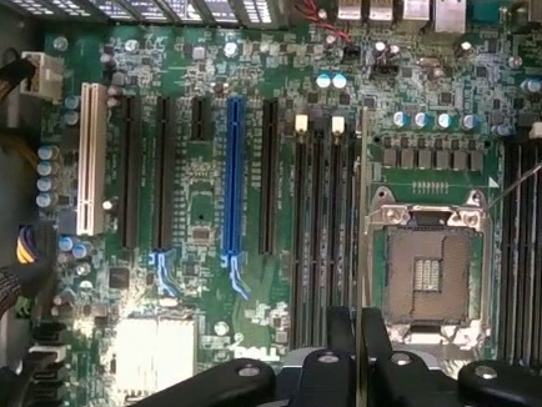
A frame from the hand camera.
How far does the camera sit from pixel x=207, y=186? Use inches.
That's 11.7 inches.
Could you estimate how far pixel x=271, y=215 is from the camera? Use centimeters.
I'd say 28.9 centimeters.
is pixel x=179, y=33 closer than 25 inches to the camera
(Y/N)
Y
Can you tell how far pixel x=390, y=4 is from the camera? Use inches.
Around 10.5 inches.
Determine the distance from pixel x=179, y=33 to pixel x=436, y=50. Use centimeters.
Looks like 15.4 centimeters.
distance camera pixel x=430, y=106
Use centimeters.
It's about 28.3 centimeters away.
